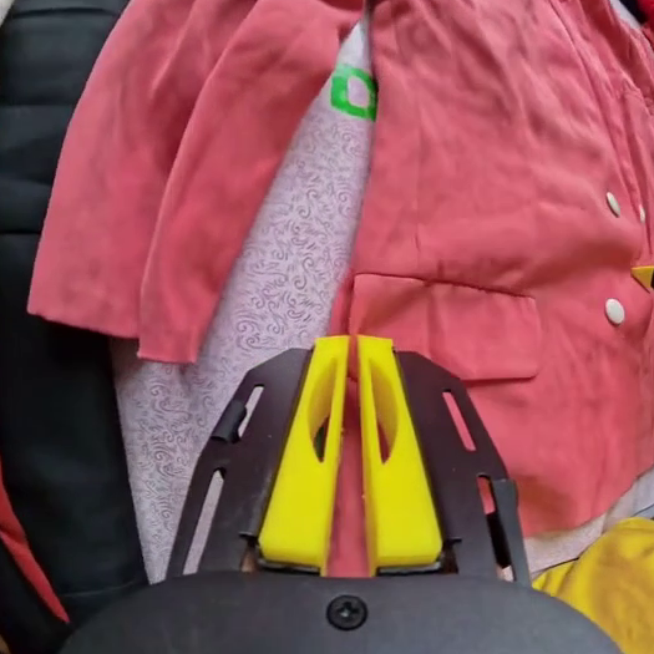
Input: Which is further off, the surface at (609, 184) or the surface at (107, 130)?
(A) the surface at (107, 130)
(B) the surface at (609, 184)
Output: B
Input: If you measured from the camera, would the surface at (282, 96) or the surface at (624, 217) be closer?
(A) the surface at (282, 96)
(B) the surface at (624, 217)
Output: A
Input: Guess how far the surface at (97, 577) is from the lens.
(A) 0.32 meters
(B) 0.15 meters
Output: B
